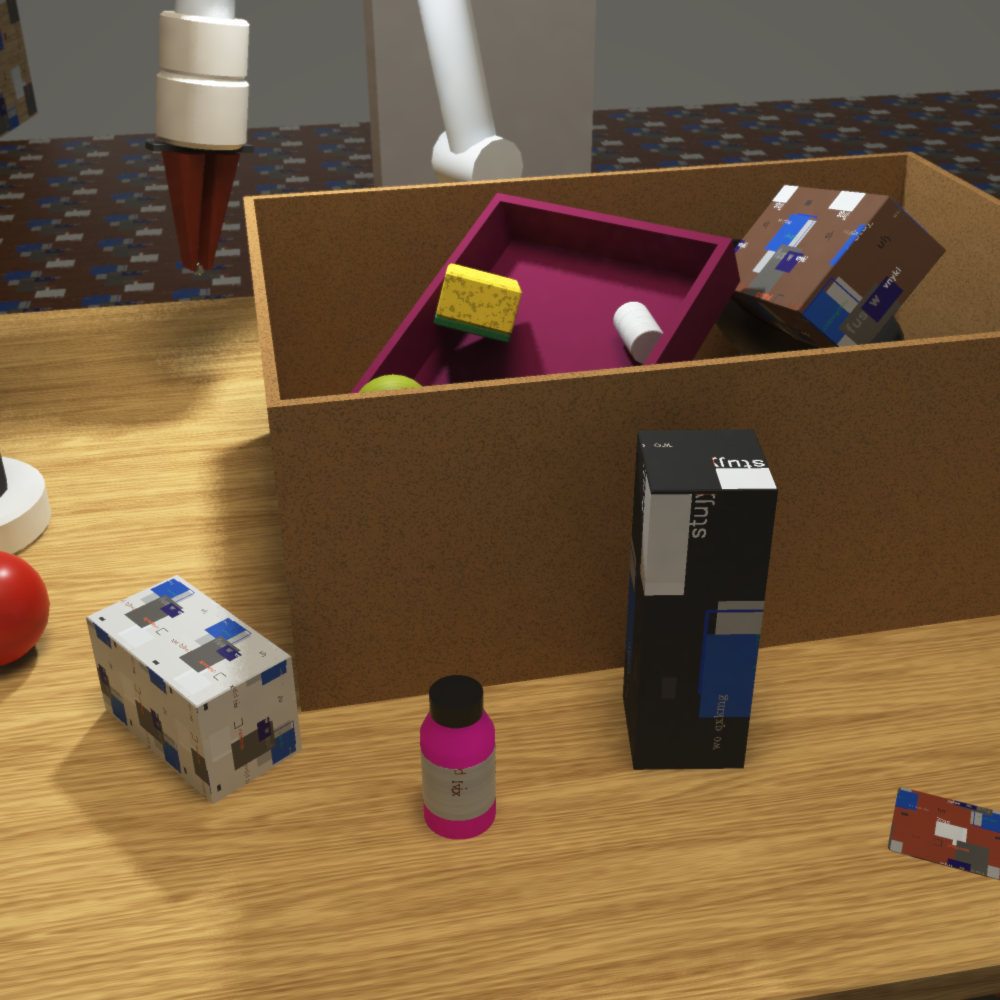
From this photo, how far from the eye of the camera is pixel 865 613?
34.29 inches

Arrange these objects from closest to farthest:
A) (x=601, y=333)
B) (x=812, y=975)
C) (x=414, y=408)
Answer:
(x=812, y=975) → (x=414, y=408) → (x=601, y=333)

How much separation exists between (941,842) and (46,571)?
65.9 centimetres

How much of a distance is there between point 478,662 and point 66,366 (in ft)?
2.200

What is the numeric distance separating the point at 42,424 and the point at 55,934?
619mm

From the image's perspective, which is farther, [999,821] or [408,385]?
[408,385]

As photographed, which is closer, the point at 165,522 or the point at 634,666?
the point at 634,666

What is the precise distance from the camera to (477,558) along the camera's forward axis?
780mm

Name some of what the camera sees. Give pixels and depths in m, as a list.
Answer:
- box [831, 264]: 0.851 m

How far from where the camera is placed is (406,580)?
77.8 centimetres

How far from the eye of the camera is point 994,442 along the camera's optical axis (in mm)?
819

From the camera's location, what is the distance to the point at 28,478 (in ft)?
3.306

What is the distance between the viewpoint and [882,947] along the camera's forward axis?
64.9cm

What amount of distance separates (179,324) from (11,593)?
0.604 meters

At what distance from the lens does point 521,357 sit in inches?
38.07

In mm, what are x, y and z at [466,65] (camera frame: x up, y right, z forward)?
(412, -32, 1187)

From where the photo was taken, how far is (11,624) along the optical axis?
2.693 feet

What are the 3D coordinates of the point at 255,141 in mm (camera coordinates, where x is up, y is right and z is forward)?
(1435, -979, 5012)
